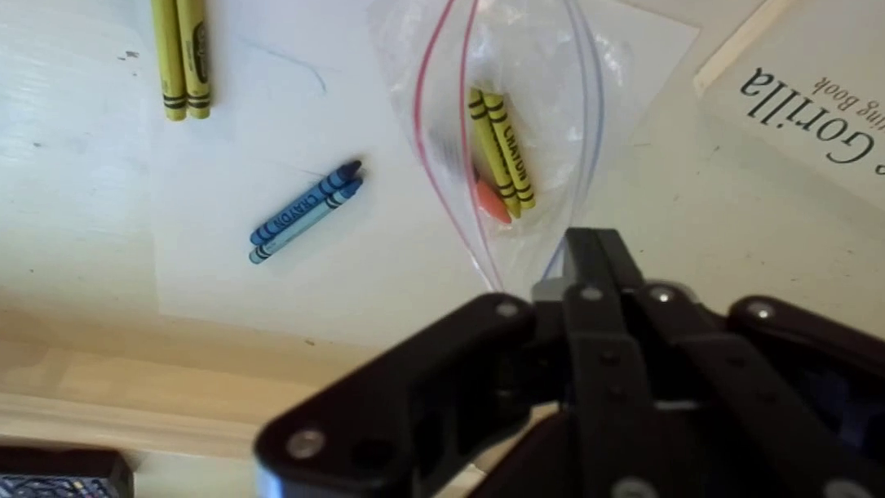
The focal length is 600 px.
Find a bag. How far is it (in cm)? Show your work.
Pixel: (540, 95)
Endpoints: (413, 152), (597, 53)
Apparent size = sqrt((597 - 413)**2 + (152 - 53)**2) = 209 px
Physical size ~ 9.6 cm
Distance from the camera = focal length * physical size / apparent size = 600 * 9.6 / 209 = 27.6 cm
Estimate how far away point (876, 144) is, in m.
0.269
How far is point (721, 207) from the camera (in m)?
0.316
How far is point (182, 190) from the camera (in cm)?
30.5
